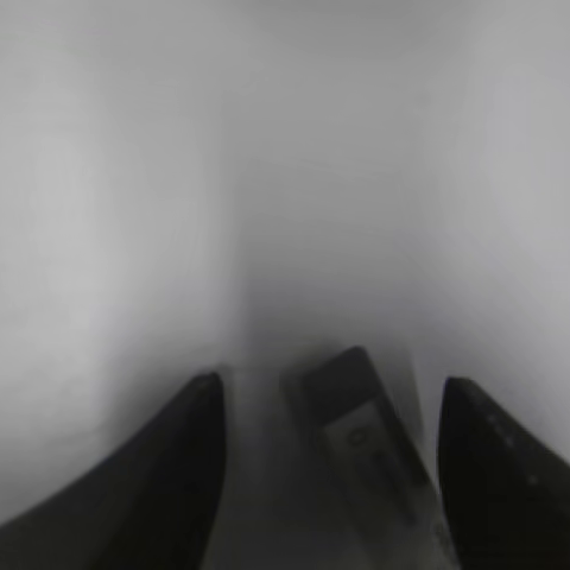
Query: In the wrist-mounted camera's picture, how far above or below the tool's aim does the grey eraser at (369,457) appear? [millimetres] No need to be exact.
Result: Down by 3 mm.
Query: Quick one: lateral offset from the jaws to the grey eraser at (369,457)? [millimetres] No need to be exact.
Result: Right by 8 mm.
